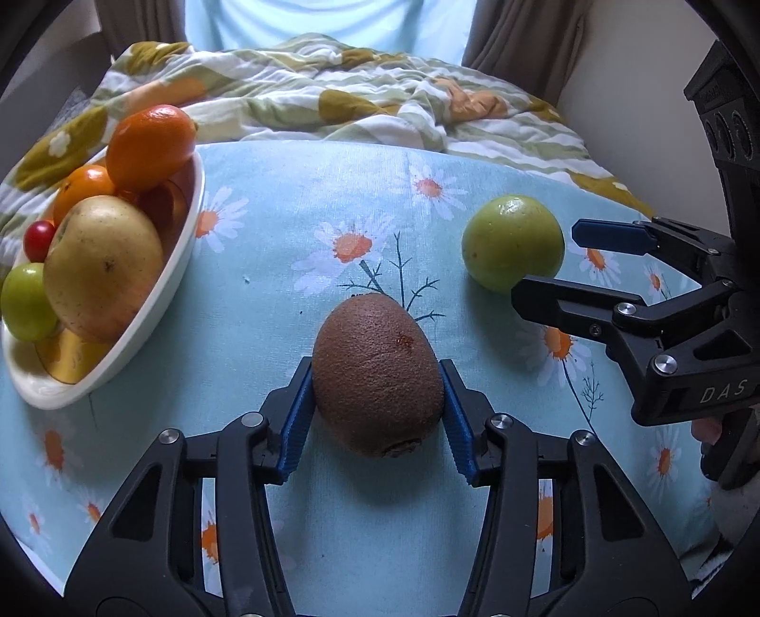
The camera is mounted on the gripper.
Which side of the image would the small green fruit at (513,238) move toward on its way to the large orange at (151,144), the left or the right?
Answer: Left.
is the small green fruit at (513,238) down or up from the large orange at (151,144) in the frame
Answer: Down.
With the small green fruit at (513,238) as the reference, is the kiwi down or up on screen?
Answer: Down.
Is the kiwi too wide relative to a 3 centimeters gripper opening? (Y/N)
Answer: Y.
